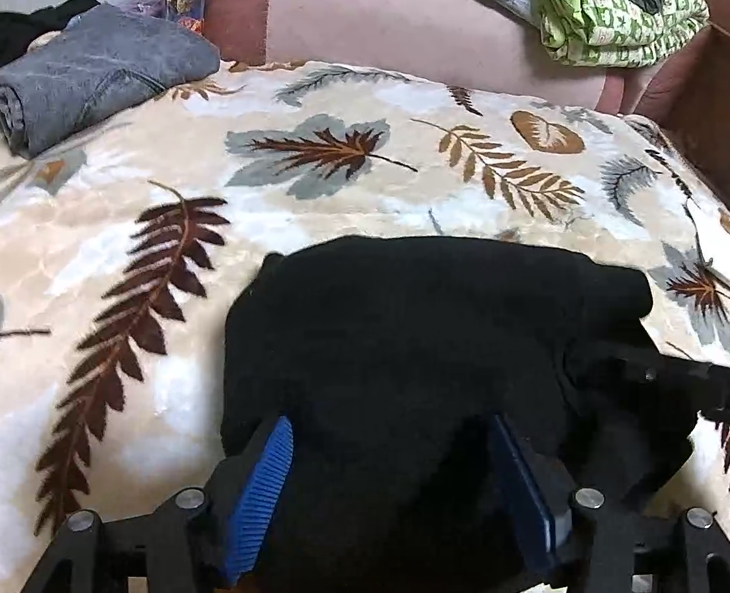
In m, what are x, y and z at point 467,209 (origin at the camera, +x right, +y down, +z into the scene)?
(0.077, -0.067, 0.293)

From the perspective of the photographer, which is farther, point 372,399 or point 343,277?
point 343,277

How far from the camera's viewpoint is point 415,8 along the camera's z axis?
0.482m

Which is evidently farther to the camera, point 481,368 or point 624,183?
point 624,183

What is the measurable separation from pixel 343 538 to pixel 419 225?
20.7 cm

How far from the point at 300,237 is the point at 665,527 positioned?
227 millimetres

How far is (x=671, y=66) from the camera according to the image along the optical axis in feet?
1.887

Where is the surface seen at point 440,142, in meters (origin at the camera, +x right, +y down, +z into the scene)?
(0.071, -0.151, 0.364)

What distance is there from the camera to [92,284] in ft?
0.606

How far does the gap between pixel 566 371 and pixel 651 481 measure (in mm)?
65

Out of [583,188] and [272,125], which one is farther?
[583,188]

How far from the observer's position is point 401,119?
38.1cm

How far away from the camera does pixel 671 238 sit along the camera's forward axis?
356mm

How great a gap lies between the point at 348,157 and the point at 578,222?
20.2cm

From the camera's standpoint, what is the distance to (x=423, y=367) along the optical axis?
138 mm

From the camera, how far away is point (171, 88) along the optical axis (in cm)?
34.9

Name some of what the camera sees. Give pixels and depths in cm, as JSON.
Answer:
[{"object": "leaf-print bed", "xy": [84, 294], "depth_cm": 17.9}, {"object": "folded black pants", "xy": [410, 345], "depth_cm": 14.3}]

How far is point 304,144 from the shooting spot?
0.318 meters
